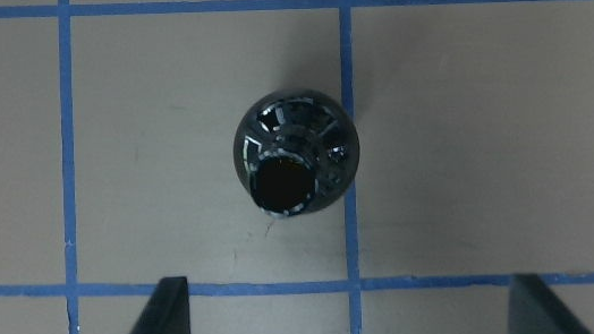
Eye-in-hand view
What is the lateral distance, with direction, from the gripper tips to the bottle, in centimetres? A rough figure will do. left 2
Estimate depth: the bottle. Measure in centimetres. A rough figure will do. Number only. 28
What up/down adjustment of the end effector, in its own frame, centers it on the bottle, in centimetres? A rough figure will do. up 3
